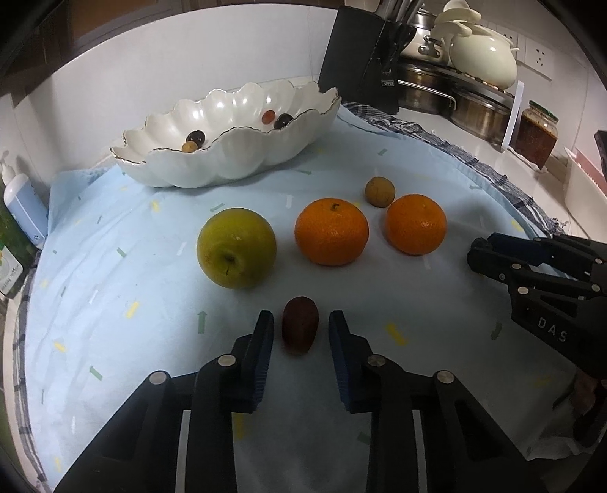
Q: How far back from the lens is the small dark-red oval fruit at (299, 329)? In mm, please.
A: 112 millimetres.
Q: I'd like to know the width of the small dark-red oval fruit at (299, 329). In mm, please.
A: 19 millimetres.
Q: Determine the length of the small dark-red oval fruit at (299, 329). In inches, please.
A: 1.2 inches.
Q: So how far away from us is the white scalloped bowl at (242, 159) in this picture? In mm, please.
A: 172 millimetres.
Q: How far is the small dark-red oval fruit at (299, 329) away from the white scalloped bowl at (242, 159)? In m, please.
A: 0.137 metres.
